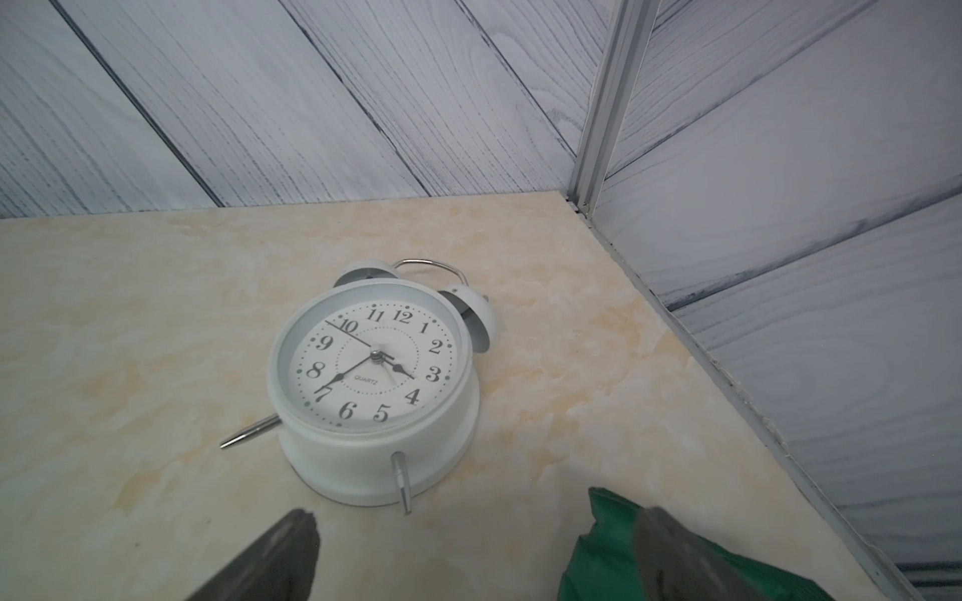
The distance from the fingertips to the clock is 87 mm.
